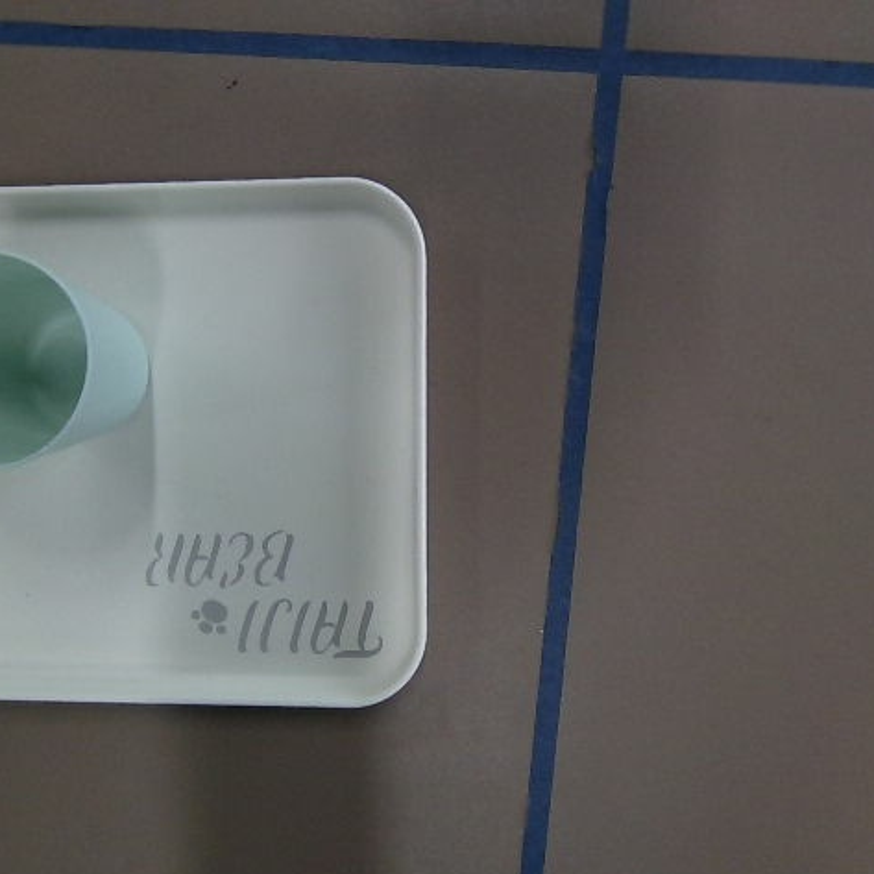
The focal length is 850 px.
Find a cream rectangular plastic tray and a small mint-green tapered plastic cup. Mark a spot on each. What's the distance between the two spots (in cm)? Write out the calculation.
Cream rectangular plastic tray: pixel (220, 553), depth ≈ 37.7 cm
Small mint-green tapered plastic cup: pixel (12, 368), depth ≈ 36.6 cm
Gap across the image ≈ 11.9 cm
Depth gap = 37.7 - 36.6 = 1.1 cm
Distance = sqrt(gap across the image^2 + depth gap^2) = sqrt(11.9^2 + 1.1^2) = 12.0 cm
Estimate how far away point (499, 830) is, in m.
0.374
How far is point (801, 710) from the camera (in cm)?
36.3
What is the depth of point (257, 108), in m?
0.367
